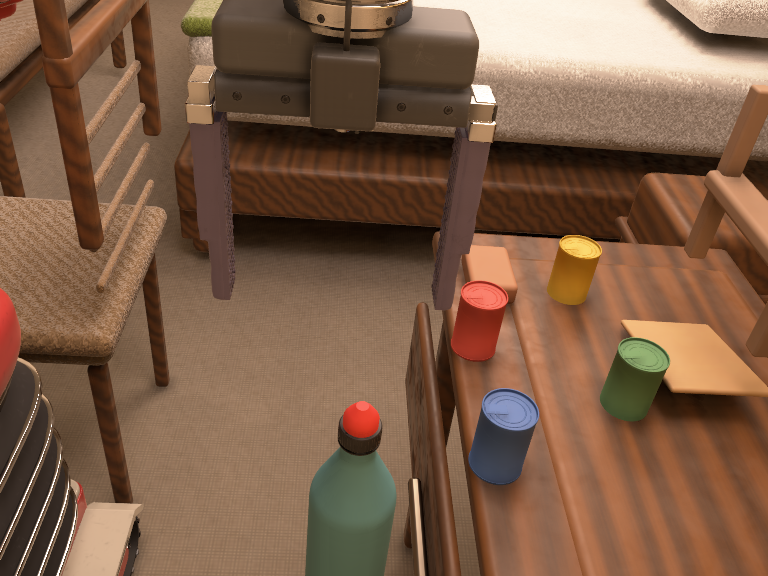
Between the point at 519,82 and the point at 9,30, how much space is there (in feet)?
5.761

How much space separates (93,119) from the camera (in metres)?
1.205

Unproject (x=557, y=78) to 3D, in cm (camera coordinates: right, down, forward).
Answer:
(50.9, -61.4, 210.4)

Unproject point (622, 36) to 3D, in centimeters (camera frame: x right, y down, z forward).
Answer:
(77.9, -82.2, 234.4)

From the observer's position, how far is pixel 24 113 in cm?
322.6

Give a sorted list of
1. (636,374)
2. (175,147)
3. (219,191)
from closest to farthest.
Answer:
(219,191)
(636,374)
(175,147)

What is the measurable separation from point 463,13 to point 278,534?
1.479 metres

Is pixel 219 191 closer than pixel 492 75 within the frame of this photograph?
Yes

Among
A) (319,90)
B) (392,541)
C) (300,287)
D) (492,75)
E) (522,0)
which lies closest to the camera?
(319,90)

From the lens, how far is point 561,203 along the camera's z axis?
229.5 centimetres

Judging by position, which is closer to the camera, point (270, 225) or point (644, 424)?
point (644, 424)

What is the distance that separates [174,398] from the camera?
1943 mm

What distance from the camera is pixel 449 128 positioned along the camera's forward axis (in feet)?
7.181

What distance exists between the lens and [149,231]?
1.601 meters

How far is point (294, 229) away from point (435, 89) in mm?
2342

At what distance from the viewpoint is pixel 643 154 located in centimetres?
253.5

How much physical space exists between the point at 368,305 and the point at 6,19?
1.663m

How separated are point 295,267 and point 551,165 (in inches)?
36.71

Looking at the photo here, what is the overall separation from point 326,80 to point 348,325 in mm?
1938

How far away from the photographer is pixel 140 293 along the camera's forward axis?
2287 mm

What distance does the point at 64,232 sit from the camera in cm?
156.3

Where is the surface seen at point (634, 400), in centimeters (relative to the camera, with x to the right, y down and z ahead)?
(30.2, 13.6, 86.4)

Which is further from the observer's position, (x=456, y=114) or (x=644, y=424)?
(x=644, y=424)
